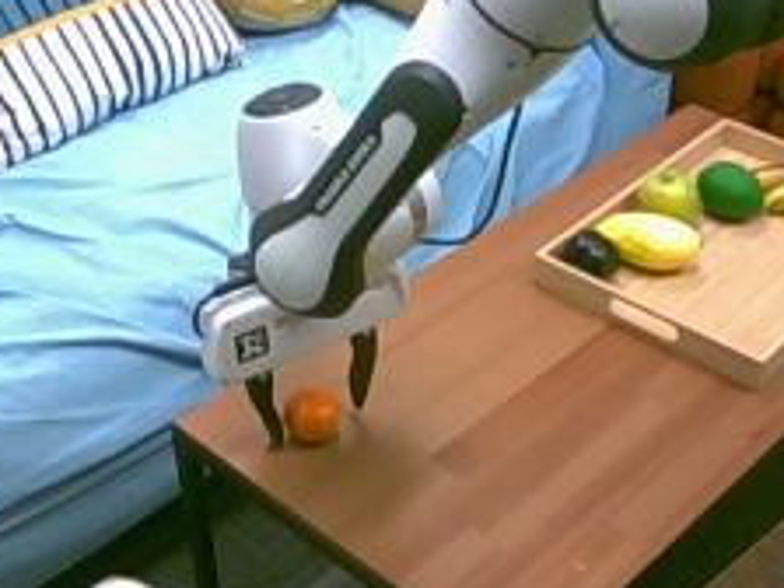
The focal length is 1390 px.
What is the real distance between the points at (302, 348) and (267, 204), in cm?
16.4
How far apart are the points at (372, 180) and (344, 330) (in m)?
0.31
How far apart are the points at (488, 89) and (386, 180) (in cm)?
10.1
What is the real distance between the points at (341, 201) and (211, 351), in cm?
26.3
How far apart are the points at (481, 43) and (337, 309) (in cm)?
24.7
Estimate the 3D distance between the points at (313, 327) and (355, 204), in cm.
26.6
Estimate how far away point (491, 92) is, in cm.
96.1
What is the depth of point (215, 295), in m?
1.19
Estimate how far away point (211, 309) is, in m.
1.20
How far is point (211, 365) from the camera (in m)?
1.22
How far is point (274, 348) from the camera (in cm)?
123.9
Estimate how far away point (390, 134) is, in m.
0.98
